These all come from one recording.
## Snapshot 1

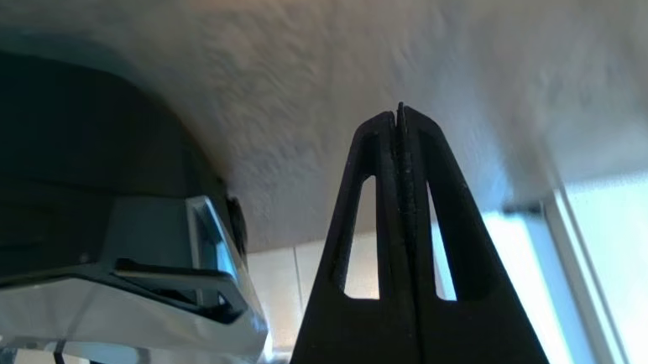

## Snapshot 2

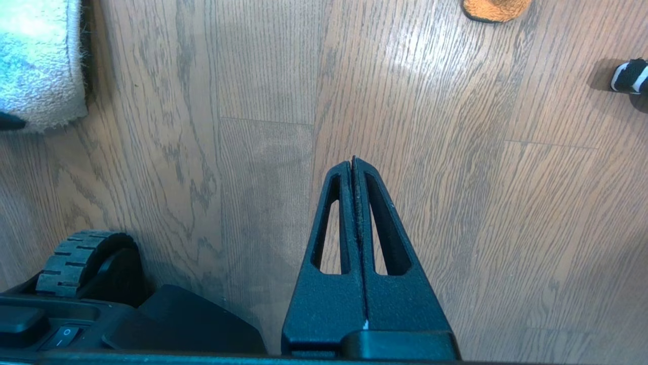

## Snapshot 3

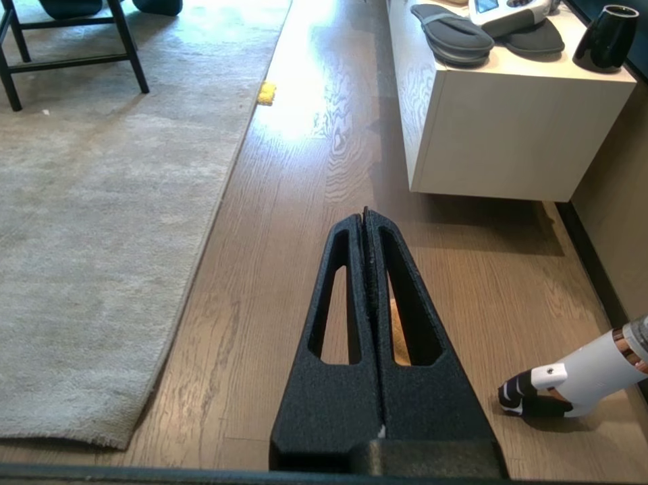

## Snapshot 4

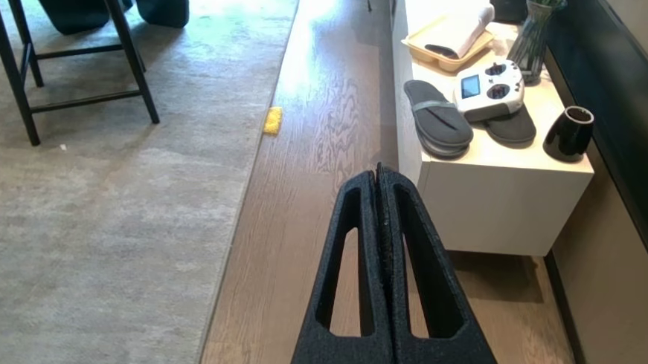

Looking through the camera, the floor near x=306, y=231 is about 139cm away.
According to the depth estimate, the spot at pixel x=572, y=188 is 106cm from the camera.
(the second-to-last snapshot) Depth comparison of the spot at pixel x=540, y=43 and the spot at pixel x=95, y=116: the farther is the spot at pixel x=95, y=116.
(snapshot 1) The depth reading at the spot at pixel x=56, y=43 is 44cm.
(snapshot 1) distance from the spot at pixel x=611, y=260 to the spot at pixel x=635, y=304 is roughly 9cm
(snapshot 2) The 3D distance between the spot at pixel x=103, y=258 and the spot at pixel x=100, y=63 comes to 25cm.
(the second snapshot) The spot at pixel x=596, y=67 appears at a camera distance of 39cm.
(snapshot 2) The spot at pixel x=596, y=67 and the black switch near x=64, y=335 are 68cm apart.
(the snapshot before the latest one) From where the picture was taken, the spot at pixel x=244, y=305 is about 90cm away.
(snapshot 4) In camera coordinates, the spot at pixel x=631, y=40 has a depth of 101cm.
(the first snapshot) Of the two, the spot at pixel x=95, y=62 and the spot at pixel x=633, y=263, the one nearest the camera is the spot at pixel x=95, y=62.
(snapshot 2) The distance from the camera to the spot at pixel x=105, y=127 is 44cm.
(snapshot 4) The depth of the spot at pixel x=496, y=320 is 120cm.
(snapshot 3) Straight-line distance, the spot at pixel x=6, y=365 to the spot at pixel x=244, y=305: 44cm.
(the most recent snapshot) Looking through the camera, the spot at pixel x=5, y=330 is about 112cm away.
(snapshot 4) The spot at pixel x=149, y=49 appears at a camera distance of 210cm.
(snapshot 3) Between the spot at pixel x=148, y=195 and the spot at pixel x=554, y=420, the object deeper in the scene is the spot at pixel x=148, y=195.
